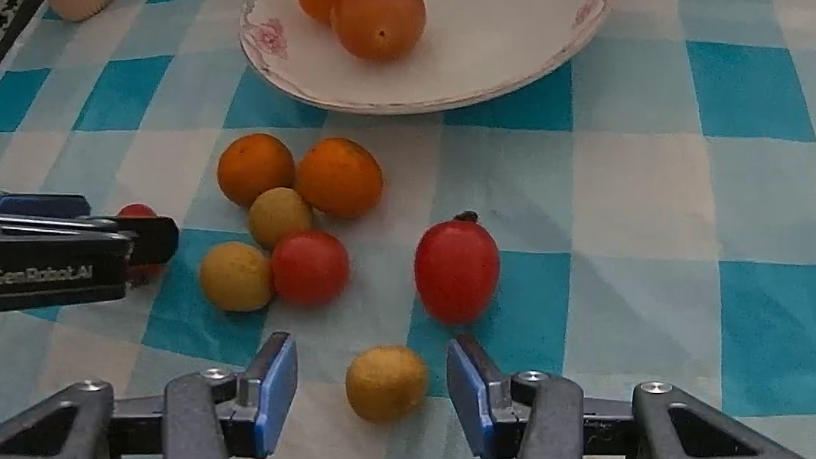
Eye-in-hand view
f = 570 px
<question>Please work out how wide the small yellow fruit near <386, 383> is. In centimeters, please. Return JSON.</question>
<answer>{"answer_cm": 2.7}</answer>
<question>What is the depth value of the small yellow fruit near <386, 383> in centimeters? Return JSON.</question>
<answer>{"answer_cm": 17.4}</answer>
